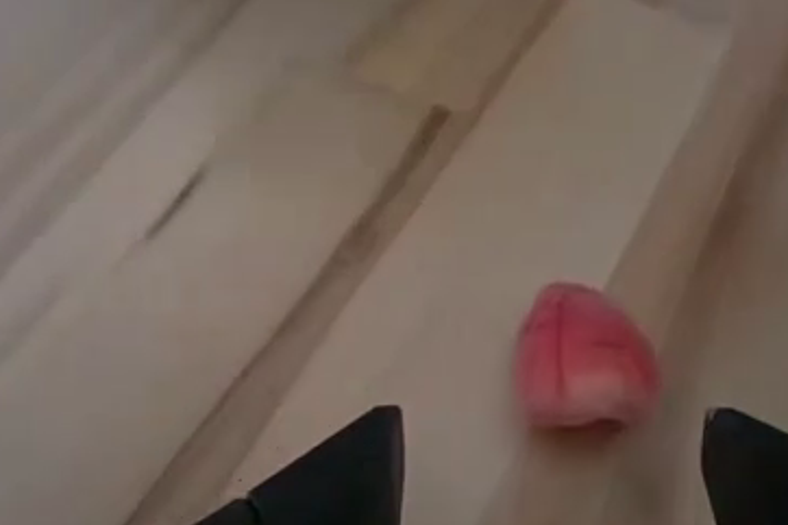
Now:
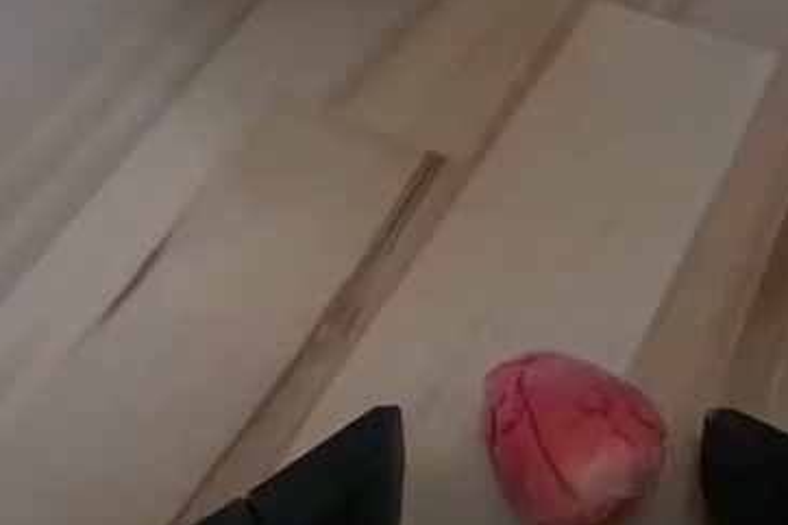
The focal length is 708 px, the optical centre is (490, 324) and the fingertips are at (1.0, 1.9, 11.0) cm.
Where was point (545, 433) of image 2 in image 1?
[565, 342]
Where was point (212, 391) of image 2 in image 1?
[245, 302]
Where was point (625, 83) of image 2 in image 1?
[606, 55]
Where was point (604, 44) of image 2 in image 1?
[588, 20]
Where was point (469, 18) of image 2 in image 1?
out of view
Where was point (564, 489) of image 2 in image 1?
[560, 388]
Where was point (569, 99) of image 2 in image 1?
[557, 66]
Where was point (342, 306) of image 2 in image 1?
[362, 231]
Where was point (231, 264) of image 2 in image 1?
[258, 197]
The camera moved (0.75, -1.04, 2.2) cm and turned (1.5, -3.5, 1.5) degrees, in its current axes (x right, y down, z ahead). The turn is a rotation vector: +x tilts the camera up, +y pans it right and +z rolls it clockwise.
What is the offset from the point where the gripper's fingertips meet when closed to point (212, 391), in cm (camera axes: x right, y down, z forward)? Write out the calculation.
Match in image 1: (245, 302)
Lens distortion: small
Corrected for the turn = (245, 302) rotated by (-1.5, 3.5, -1.5) degrees = (292, 327)
Disparity in x = 292 - 212 = 80 px
Pixels from centre = 292 - 490 = -198 px
Depth = (focal length * move right - pixels from centre * move ahead) / disparity = (708 * 0.75 - (-198) * 2.2) / 80 = (531 - (-435.6)) / 80 = 966.6 / 80 = 12.1 cm
Right of the camera = (x - centre x) * depth / focal length = (212 - 490) * 12.1 / 708 = -4.8 cm
Down from the camera = (y - centre y) * depth / focal length = (391 - 324) * 12.1 / 708 = 1.1 cm
Offset = (right, down, depth) - fingertips = (-4.8, 1.1, 12.1) - (1.0, 1.9, 11.0) = (-5.8, -0.8, 1.1) cm
Between the fingers? no
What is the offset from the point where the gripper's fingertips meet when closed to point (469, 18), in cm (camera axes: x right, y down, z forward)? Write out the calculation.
Match in image 1: out of view, so can't triangulate
Estimated depth: about 15.1 cm
Right of the camera = (x - centre x) * depth / focal length = (469 - 490) * 15.1 / 708 = -0.4 cm
Down from the camera = (y - centre y) * depth / focal length = (18 - 324) * 15.1 / 708 = -6.5 cm
Offset = (right, down, depth) - fingertips = (-0.4, -6.5, 15.1) - (1.0, 1.9, 11.0) = (-1.4, -8.4, 4.1) cm
Between the fingers? no
